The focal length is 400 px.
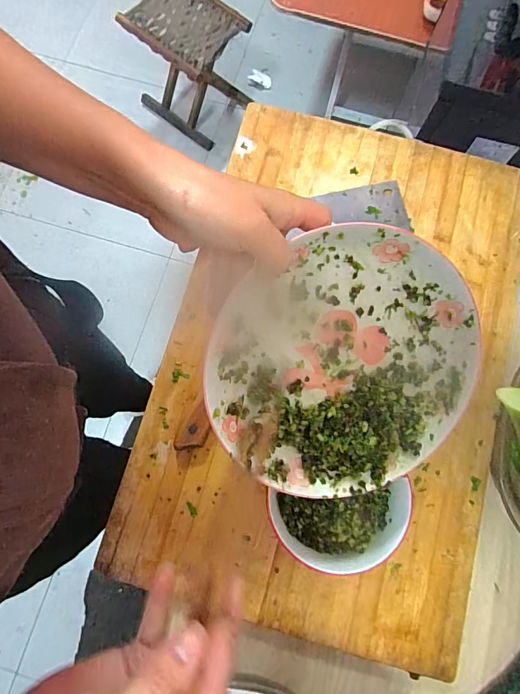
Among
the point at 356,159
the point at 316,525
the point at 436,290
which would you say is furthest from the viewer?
the point at 356,159

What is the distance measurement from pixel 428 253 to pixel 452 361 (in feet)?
0.297

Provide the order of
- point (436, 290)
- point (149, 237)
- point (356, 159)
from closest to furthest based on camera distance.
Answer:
point (436, 290), point (356, 159), point (149, 237)

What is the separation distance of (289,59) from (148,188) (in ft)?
4.979

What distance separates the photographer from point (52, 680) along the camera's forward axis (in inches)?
8.07

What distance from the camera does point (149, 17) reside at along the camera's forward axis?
107.6 centimetres

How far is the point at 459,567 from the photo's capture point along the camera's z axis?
0.402m

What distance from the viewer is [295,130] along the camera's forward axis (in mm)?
493

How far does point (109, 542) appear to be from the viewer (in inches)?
16.07

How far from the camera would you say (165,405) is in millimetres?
430

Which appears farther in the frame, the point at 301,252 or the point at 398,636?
the point at 398,636

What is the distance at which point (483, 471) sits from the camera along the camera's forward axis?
0.421 metres

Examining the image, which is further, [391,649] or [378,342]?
[391,649]

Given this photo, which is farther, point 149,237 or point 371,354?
point 149,237

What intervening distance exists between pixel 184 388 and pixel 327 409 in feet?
0.592

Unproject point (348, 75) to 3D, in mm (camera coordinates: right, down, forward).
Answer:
(333, -1020, 1525)

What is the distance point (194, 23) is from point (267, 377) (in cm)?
119.1

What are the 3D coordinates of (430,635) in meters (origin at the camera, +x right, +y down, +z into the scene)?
(0.164, 0.277, 0.390)

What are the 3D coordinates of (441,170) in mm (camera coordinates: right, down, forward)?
(219, -213, 489)

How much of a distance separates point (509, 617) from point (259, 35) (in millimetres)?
1652

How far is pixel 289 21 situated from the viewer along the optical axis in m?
1.334

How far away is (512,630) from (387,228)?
1.387ft

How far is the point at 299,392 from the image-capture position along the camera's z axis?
0.310 m
